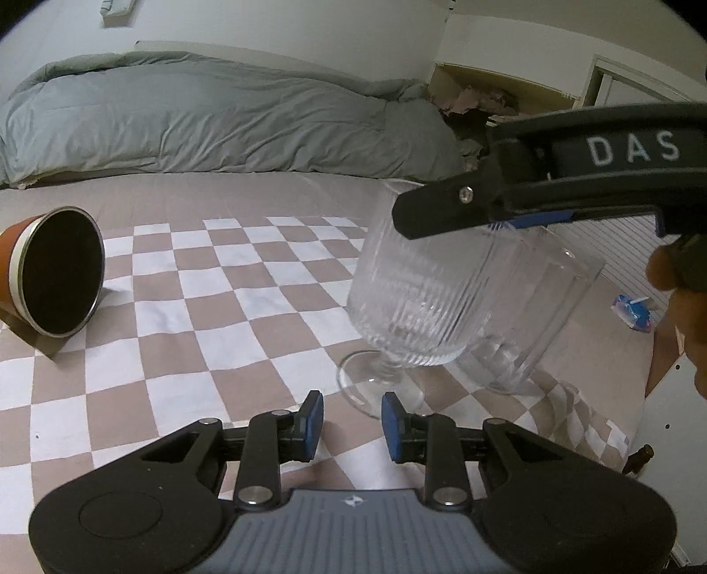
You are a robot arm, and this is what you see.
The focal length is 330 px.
**Find the depth of pixel <120, 289>.
(A) 13 centimeters (B) 5 centimeters (C) 21 centimeters (D) 8 centimeters**
(C)

**Roughly how far is pixel <368, 486> from pixel <120, 289> in the actual scene?
(A) 22 centimeters (B) 41 centimeters**
(A)

**Could you estimate how far pixel <118, 398> is from the camera?
(A) 14 centimeters (B) 25 centimeters**
(A)

**How far does pixel <368, 211> sit from pixel <402, 167>?
(A) 22 centimeters (B) 48 centimeters (C) 105 centimeters (D) 10 centimeters**
(B)

**Which of the two, pixel <261, 145> or pixel <511, 103>, is further from the camera?
(A) pixel <261, 145> (B) pixel <511, 103>**
(B)

**Does pixel <368, 486> appear closer to the camera than pixel <368, 211> in this picture?
(A) No (B) Yes**
(B)

**how far pixel <261, 145> from pixel <511, 103>
(A) 44 centimeters (B) 136 centimeters (C) 78 centimeters**
(B)

**How far does pixel <402, 167> lie from the point of view of this shot?
(A) 111 centimeters (B) 55 centimeters**
(A)

